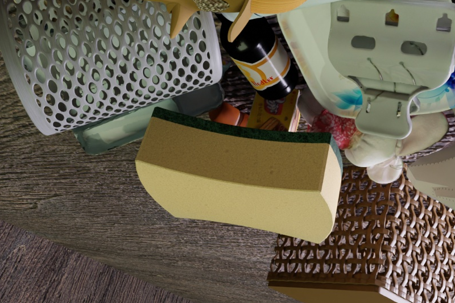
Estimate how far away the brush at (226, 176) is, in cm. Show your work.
Edges: (135, 157), (340, 188)
Real size across the view: about 27.2 cm
Size in pixels = sqrt((340 - 135)^2 + (188 - 157)^2) = 207 px
Focal length: about 520 px
Depth = focal length * real size / size in pixels = 520 * 27.2 / 207 = 68.3 cm
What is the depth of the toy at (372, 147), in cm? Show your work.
Edges: (297, 102), (448, 130)
Real size across the view: about 21.1 cm
Size in pixels = sqrt((448 - 297)^2 + (130 - 102)^2) = 154 px
Depth = focal length * real size / size in pixels = 520 * 21.1 / 154 = 71.2 cm
